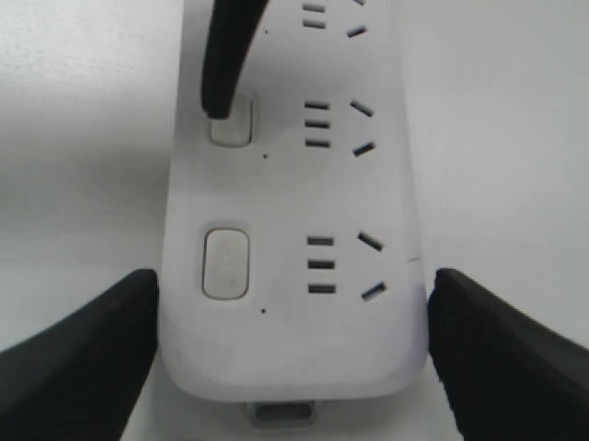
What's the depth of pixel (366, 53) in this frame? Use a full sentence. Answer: Pixel (366, 53) lies at roughly 14.4 cm from the camera.
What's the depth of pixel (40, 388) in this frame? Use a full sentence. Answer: Pixel (40, 388) lies at roughly 6.6 cm from the camera.
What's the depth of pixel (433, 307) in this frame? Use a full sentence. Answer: Pixel (433, 307) lies at roughly 11.8 cm from the camera.
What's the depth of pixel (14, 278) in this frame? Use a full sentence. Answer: Pixel (14, 278) lies at roughly 12.9 cm from the camera.
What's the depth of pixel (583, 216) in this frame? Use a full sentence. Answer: Pixel (583, 216) lies at roughly 17.1 cm from the camera.
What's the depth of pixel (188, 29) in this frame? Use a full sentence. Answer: Pixel (188, 29) lies at roughly 13.6 cm from the camera.
